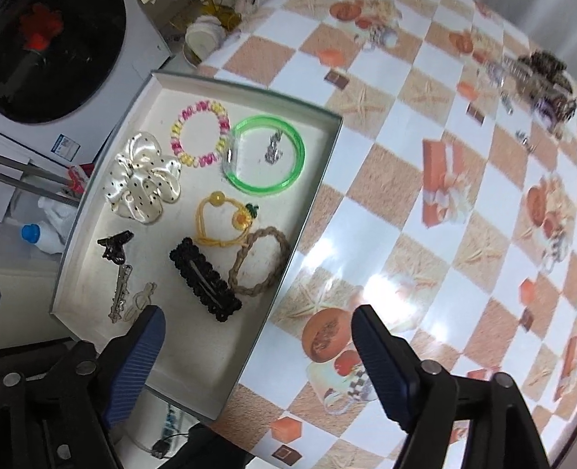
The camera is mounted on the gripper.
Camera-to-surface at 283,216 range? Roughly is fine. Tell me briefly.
Estimated at 10 inches.

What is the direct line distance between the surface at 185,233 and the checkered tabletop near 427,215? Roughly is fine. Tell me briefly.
I'd say 9 inches.

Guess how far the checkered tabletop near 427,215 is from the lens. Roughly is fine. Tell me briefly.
About 10 inches.

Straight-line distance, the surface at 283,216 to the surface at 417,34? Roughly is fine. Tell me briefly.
My estimate is 13 inches.

